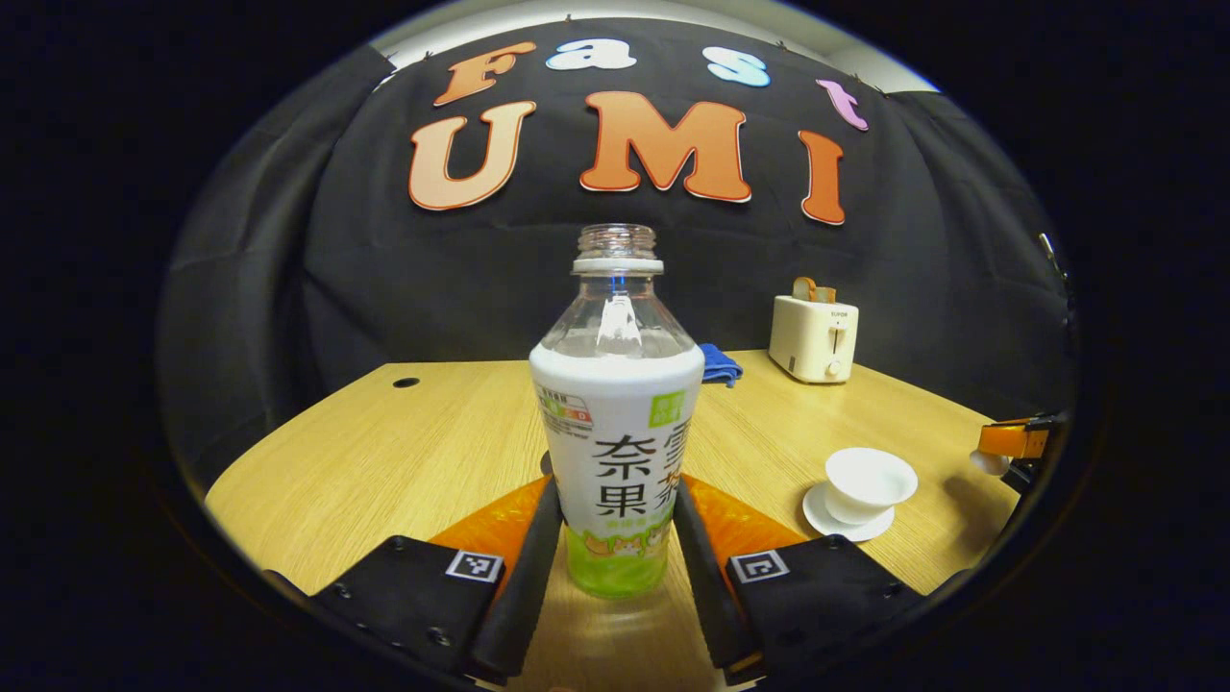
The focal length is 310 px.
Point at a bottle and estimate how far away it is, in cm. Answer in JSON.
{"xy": [617, 358], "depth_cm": 8.1}
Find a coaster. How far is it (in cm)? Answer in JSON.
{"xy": [822, 527], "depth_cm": 15.1}
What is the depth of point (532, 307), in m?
0.60
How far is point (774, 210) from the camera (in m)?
0.56
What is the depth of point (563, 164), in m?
0.49
